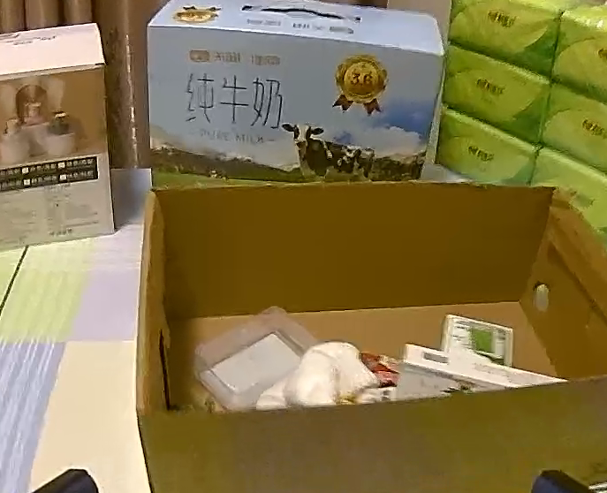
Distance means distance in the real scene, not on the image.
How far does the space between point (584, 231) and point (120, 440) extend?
383 mm

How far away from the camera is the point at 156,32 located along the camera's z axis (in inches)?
22.66

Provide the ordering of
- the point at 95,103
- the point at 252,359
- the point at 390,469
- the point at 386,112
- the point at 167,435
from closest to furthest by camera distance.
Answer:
the point at 167,435 < the point at 390,469 < the point at 252,359 < the point at 95,103 < the point at 386,112

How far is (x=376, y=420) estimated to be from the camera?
33.2 centimetres

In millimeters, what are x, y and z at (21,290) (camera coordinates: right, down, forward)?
(-257, 35, 563)

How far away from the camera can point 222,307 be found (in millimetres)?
548

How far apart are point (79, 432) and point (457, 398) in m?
0.275

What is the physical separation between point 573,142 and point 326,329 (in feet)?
1.141

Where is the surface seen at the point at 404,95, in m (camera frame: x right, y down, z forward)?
(0.091, -0.139, 0.592)

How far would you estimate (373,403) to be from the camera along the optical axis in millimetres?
323

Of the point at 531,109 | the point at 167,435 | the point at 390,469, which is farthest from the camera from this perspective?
the point at 531,109

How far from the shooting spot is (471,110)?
73.9 cm

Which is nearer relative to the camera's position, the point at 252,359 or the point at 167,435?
the point at 167,435

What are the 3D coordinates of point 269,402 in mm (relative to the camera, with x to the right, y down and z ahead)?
(-23, 103, 432)

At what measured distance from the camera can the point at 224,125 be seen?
0.625m

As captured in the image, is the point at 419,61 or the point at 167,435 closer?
the point at 167,435

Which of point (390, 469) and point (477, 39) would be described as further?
point (477, 39)

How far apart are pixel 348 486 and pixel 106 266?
340 millimetres

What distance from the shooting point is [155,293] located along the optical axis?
415mm

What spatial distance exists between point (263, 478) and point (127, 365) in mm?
196

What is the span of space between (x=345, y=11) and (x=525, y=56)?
19.6 centimetres

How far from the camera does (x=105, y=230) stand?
0.637 m

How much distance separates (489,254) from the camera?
0.558 m
